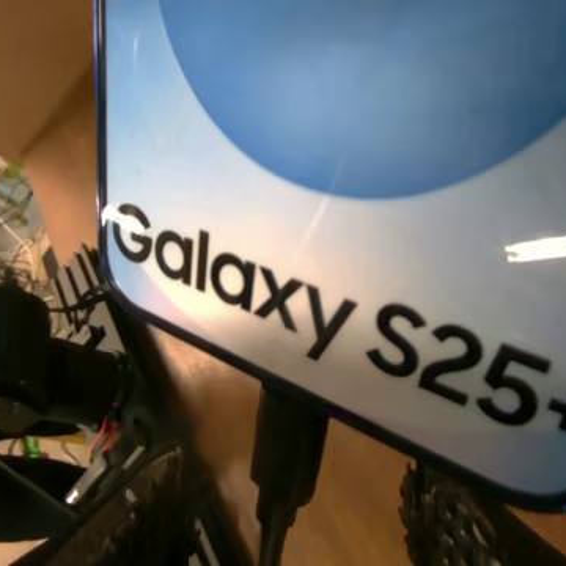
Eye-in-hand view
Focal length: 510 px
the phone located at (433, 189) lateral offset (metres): 0.013 right
